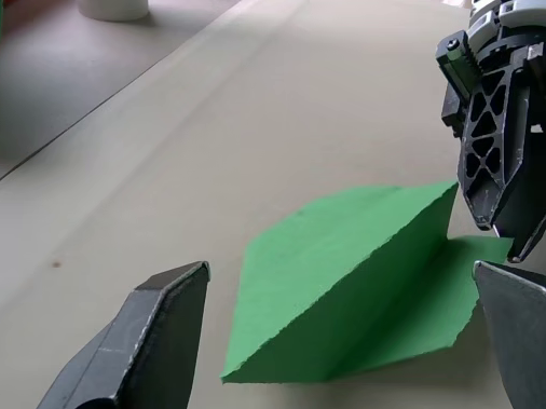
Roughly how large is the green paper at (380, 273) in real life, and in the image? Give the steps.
True size ≈ 12.1 cm
Edges: (235, 311), (508, 240)
Size in the image = √((508 - 235)² + (311 - 240)²) = 282 px
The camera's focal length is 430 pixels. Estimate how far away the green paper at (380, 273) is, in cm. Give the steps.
Depth = focal length · true size / size in the image = 430 · 12.1 / 282 = 18.5 cm
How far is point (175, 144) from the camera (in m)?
0.28
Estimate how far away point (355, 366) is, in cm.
16.9
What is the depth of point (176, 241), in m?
0.21
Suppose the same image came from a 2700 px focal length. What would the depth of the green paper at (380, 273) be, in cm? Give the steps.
Depth = focal length · true size / size in the image = 2700 · 12.1 / 282 = 115.9 cm
